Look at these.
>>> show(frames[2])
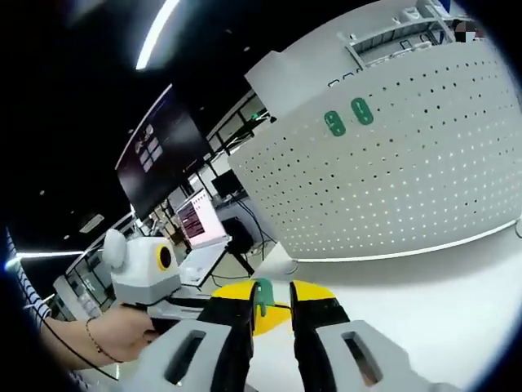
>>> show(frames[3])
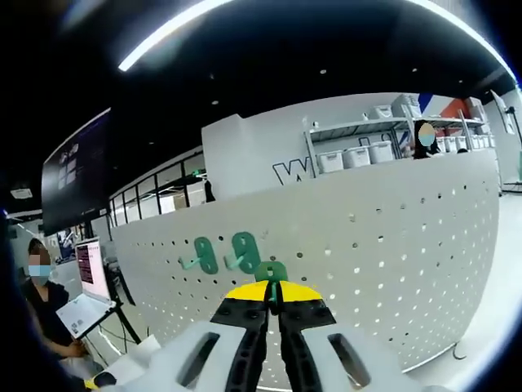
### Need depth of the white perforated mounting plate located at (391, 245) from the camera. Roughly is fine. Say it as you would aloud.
thirteen centimetres

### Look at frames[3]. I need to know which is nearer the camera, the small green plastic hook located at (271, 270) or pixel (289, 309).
pixel (289, 309)

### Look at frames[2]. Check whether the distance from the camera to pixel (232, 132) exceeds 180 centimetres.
yes

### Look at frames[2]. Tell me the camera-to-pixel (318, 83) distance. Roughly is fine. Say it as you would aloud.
two hundred nine centimetres

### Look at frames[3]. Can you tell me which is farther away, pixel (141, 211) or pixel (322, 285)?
pixel (141, 211)

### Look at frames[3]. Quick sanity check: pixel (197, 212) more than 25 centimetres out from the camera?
no

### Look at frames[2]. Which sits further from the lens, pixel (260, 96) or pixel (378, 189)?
pixel (260, 96)

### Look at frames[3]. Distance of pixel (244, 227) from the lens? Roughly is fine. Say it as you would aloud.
sixteen centimetres

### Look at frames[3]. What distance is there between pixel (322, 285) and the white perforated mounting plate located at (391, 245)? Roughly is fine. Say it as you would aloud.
eight centimetres

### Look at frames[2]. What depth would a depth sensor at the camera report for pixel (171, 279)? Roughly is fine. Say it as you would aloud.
fifteen centimetres

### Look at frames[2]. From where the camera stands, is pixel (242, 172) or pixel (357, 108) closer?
pixel (357, 108)

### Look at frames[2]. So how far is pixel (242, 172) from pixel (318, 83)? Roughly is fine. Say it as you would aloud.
two hundred forty-eight centimetres

